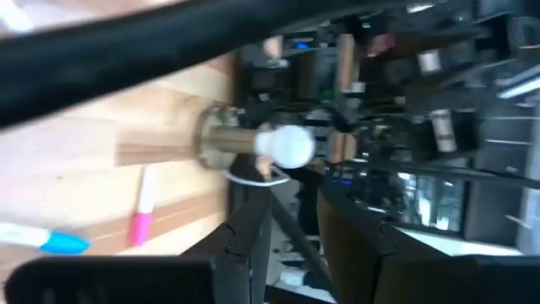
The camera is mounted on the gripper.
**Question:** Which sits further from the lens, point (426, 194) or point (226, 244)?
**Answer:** point (426, 194)

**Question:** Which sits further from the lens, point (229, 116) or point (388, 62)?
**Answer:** point (229, 116)

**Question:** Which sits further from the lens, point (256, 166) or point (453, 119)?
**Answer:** point (256, 166)

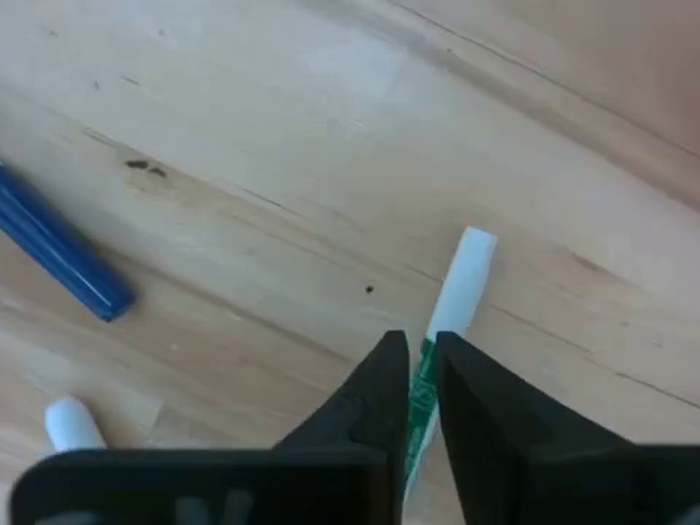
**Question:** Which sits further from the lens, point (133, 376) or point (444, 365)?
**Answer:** point (133, 376)

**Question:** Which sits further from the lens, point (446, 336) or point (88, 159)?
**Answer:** point (88, 159)

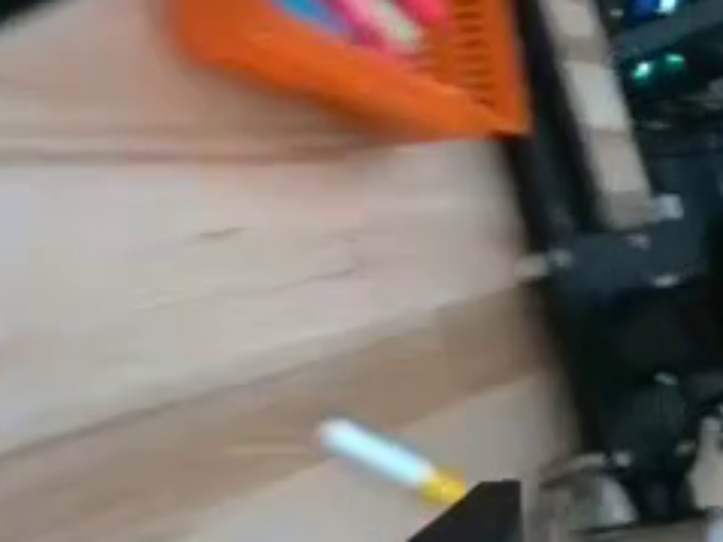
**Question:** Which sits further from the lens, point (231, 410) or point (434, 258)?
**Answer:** point (434, 258)

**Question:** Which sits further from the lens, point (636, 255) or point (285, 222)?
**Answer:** point (636, 255)

